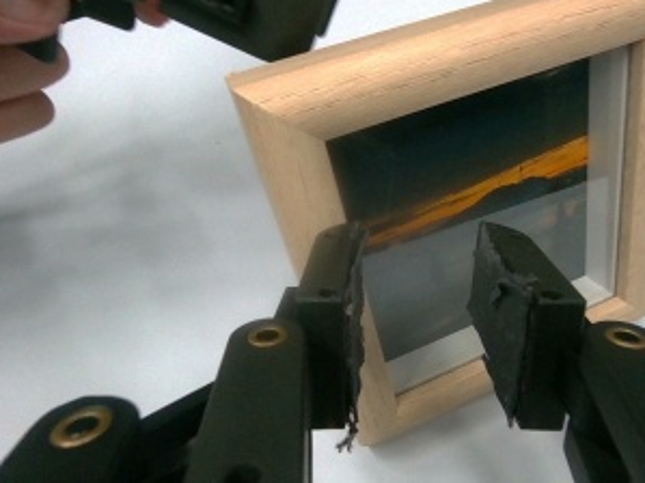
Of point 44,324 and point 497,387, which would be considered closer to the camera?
point 497,387

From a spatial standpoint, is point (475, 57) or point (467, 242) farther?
point (467, 242)

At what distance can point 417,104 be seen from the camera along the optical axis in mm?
107

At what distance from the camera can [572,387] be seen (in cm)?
6.9

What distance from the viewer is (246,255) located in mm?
226

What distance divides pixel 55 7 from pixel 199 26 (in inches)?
1.57

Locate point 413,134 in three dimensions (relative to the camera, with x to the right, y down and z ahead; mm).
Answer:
(24, -28, 120)

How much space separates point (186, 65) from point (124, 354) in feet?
0.72

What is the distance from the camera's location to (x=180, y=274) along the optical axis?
22.4cm

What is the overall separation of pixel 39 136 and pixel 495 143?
28.4 centimetres

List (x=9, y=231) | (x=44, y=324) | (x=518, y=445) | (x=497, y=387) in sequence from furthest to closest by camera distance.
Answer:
1. (x=9, y=231)
2. (x=44, y=324)
3. (x=518, y=445)
4. (x=497, y=387)

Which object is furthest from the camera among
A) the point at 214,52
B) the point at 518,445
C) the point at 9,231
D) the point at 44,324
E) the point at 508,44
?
the point at 214,52

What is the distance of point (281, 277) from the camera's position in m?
0.21

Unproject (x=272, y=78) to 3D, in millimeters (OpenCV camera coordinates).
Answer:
(-11, -37, 109)

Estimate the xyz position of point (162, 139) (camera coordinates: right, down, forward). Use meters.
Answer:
(-0.094, -0.061, 0.290)

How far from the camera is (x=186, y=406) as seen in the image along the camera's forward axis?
71mm

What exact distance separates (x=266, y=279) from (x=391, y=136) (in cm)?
11.5

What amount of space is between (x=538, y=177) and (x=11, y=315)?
8.93 inches

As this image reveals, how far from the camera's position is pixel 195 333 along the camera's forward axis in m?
0.20

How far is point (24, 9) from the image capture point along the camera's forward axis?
131 mm

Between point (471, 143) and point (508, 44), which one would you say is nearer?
point (508, 44)

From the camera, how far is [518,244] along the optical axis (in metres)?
0.09
